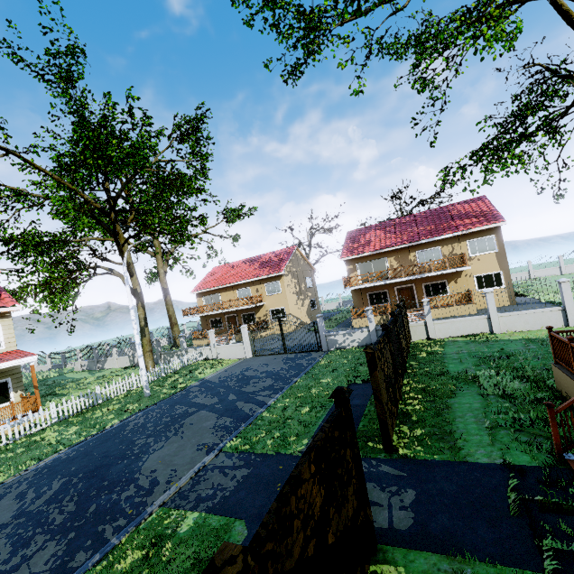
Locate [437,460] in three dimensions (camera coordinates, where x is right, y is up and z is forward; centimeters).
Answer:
(329, -381, 632)

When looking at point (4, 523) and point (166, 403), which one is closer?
point (4, 523)

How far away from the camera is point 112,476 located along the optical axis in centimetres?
867

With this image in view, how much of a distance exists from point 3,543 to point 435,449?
10.2 metres

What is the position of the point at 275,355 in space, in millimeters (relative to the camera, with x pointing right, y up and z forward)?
(-842, -5066, 21435)

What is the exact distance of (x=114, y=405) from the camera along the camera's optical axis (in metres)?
15.4

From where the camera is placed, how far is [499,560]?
13.2 ft

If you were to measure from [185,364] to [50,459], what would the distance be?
11.7m

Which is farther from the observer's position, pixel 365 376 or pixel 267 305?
pixel 267 305

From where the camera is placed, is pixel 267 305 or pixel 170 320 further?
pixel 170 320

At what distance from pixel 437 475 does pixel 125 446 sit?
1037cm

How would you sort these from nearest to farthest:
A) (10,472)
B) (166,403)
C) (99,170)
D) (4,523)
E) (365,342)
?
(4,523) < (10,472) < (99,170) < (166,403) < (365,342)

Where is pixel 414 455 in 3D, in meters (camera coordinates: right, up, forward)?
(2.96, -3.90, 6.69)

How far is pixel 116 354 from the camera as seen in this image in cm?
2967

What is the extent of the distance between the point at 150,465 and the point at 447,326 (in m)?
15.8

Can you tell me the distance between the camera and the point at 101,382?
72.6 ft

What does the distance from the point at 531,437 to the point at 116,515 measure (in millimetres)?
9761

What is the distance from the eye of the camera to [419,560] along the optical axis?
4.28 m

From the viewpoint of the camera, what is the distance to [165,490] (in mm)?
7552

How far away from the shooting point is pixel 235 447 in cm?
889

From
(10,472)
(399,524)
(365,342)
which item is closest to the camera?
(399,524)

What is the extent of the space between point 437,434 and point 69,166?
16.4 metres

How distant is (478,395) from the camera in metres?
8.92
